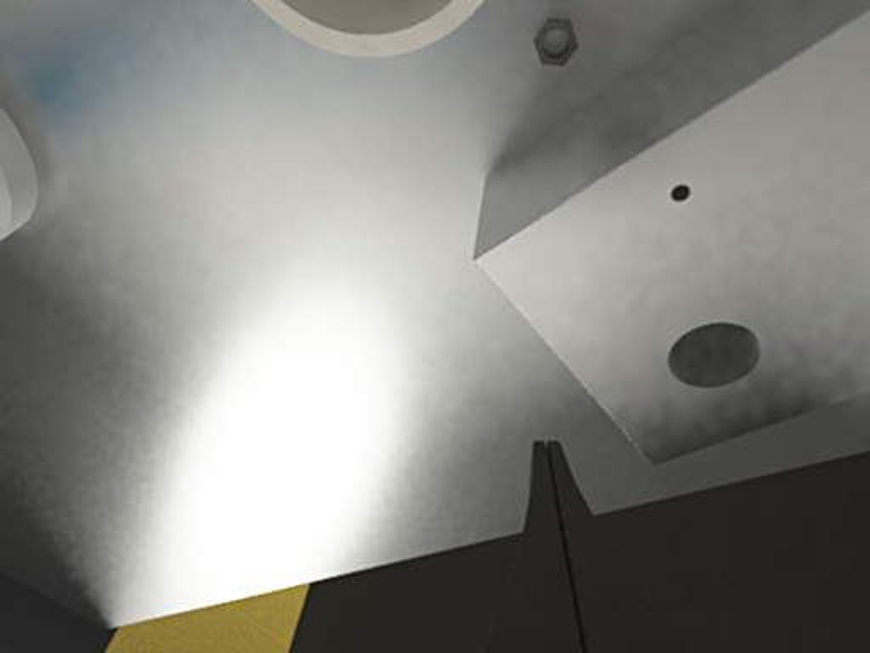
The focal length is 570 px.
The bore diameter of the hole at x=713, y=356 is 29 mm.
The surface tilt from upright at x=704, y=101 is 1°.
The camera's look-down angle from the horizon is 51°.
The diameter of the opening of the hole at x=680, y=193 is 5 mm.
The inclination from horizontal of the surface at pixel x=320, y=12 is 90°.
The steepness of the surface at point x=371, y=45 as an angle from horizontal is 2°.
